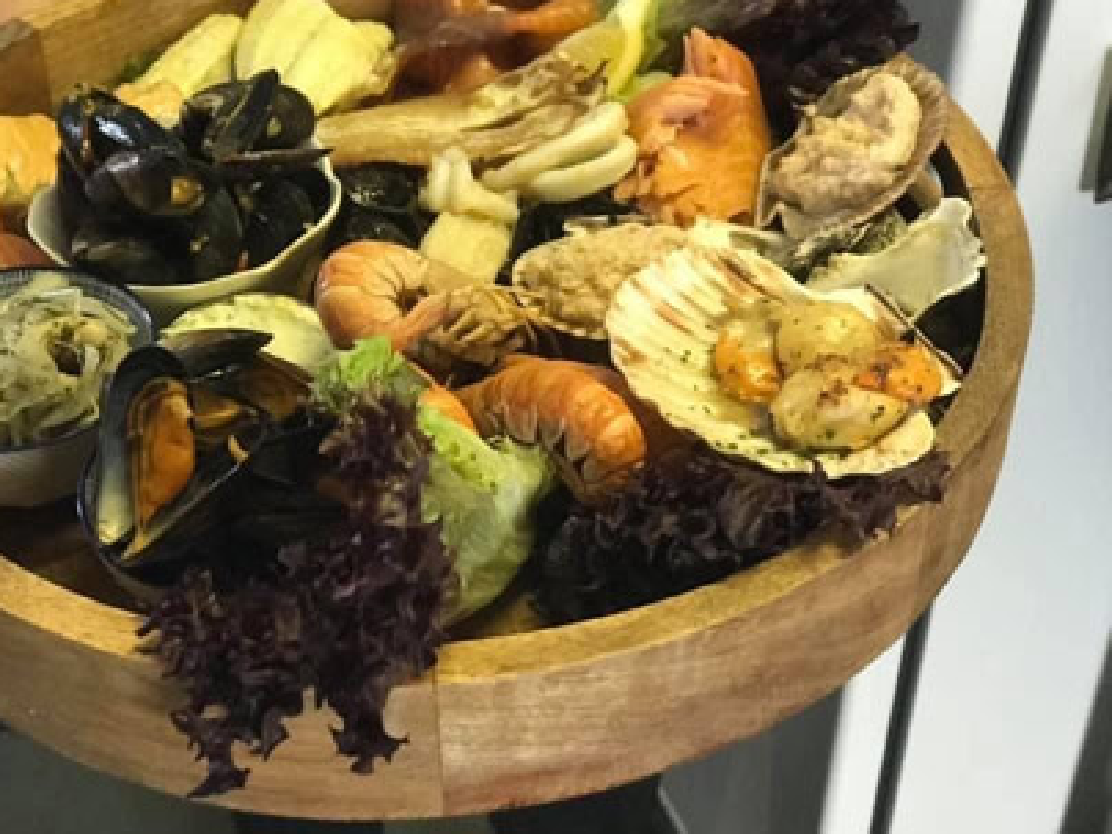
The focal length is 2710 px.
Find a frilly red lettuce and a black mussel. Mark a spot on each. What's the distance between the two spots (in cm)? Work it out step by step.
Frilly red lettuce: at (317, 609), depth ≈ 81.7 cm
Black mussel: at (199, 452), depth ≈ 87.6 cm
Offset in the image plane ≈ 6.1 cm
Depth offset = 87.6 - 81.7 = 5.9 cm
Distance = √(offset in the image plane² + depth offset²) = √(6.1² + 5.9²) = 8.5 cm
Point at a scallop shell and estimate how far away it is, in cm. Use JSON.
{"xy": [689, 337], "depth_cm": 91.8}
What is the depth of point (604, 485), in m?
0.892
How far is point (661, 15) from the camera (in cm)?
109.5
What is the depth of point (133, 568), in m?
0.861
